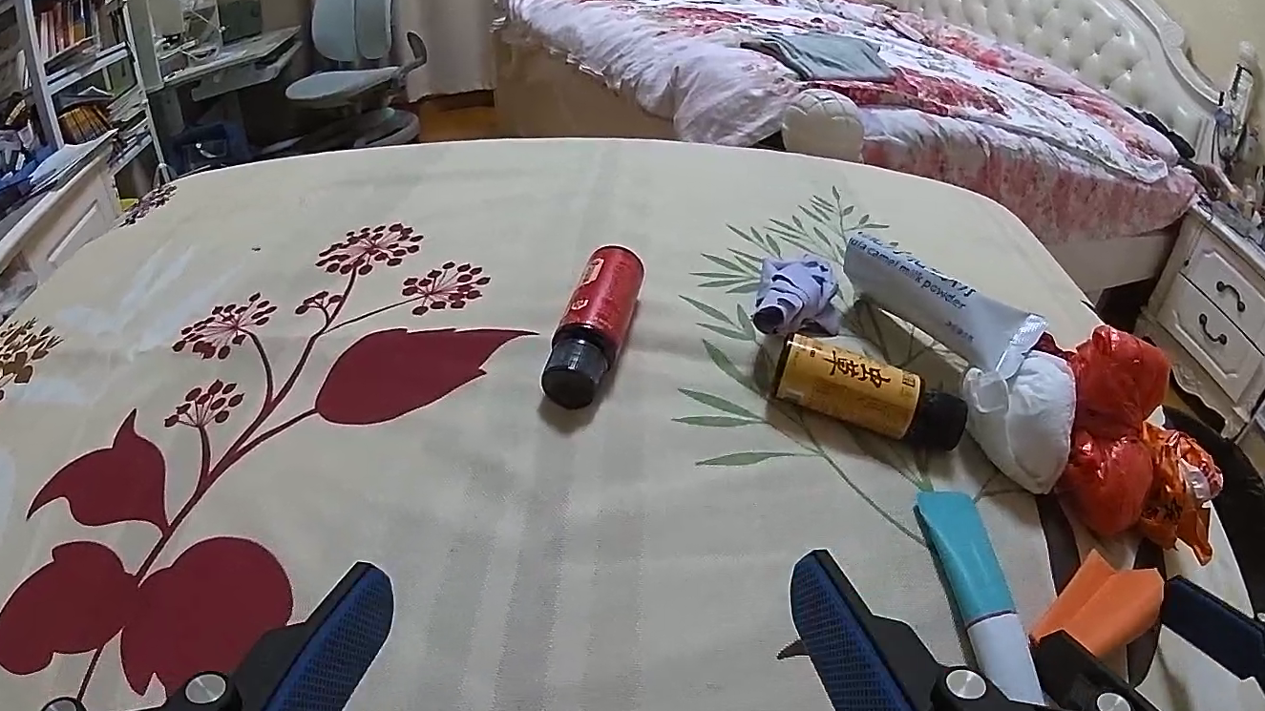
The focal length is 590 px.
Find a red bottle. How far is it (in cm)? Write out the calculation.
Position in the image: (597, 320)
Endpoints: (563, 315), (626, 341)
Apparent size = √((626 - 563)² + (341 - 315)²) = 68 px
Real size ≈ 2.3 cm
Depth = focal length · real size / apparent size = 590 · 2.3 / 68 = 20.0 cm
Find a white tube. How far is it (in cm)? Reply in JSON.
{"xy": [936, 301], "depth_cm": 19.3}
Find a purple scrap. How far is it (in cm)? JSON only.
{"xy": [797, 291], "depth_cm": 21.1}
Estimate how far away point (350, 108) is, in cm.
209.4
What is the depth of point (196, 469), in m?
0.18
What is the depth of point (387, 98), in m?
2.07
